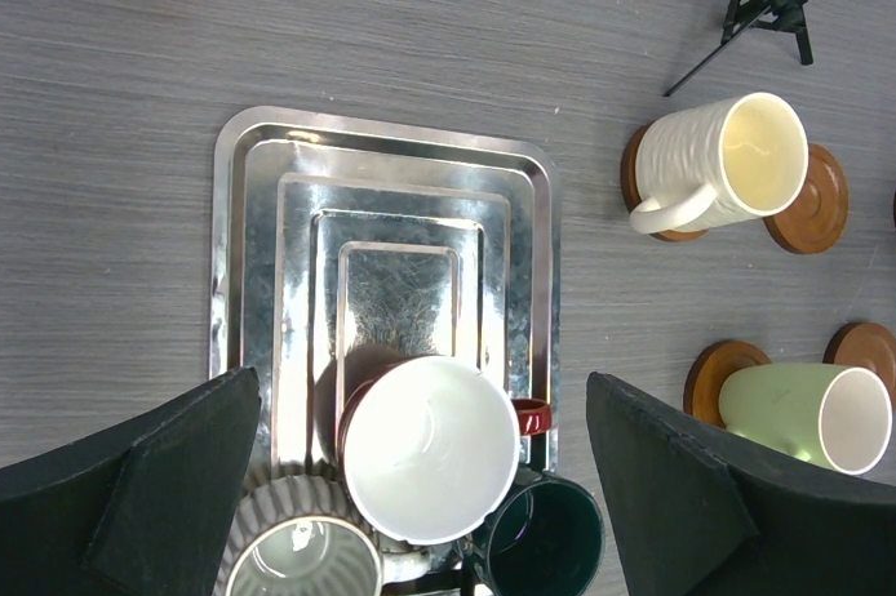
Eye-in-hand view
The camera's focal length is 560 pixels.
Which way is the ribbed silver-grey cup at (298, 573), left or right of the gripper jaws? left
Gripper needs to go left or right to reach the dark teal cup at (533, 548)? right
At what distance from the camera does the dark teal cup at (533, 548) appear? 0.414 m
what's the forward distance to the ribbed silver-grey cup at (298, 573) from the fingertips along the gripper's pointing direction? 0.021 m
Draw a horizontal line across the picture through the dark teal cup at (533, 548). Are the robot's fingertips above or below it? above
